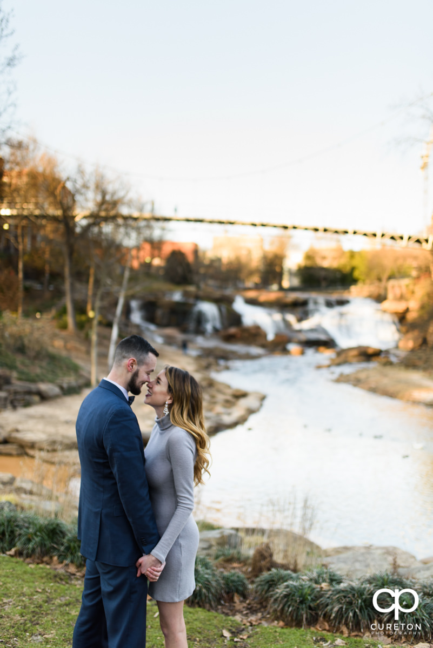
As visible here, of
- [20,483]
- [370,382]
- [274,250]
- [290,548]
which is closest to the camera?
[290,548]

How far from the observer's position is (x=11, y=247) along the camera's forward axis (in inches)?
1132

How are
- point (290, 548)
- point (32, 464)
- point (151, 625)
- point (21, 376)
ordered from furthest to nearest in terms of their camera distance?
point (21, 376) > point (32, 464) > point (290, 548) > point (151, 625)

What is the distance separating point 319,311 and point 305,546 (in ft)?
102

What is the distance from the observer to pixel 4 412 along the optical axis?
1191 centimetres

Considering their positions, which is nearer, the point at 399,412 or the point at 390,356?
the point at 399,412

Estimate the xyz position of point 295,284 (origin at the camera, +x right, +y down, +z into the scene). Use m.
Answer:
(9.86, -4.86, 61.28)

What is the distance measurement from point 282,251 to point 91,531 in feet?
178

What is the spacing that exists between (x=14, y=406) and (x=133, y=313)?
21.8m

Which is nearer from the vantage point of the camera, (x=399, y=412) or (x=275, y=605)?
(x=275, y=605)

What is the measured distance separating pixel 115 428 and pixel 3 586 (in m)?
2.00

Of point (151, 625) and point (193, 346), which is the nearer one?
point (151, 625)

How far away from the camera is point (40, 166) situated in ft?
65.2

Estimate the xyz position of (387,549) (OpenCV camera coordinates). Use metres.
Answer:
(2.00, 2.65, 5.79)

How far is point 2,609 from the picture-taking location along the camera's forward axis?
3.02 meters

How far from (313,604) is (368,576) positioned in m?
0.58

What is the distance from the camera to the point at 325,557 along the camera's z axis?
5.36 meters

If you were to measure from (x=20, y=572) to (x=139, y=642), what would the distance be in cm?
184

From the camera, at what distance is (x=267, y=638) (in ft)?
10.5

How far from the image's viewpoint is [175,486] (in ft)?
7.39

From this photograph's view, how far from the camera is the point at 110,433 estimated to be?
7.14 ft

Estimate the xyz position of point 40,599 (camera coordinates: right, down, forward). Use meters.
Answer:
(-1.17, 1.83, 3.28)

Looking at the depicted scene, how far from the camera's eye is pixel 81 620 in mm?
2359
